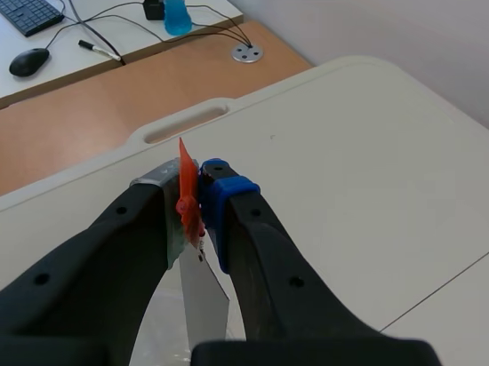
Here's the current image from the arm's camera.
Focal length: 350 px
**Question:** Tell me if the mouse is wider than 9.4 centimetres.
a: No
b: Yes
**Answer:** a

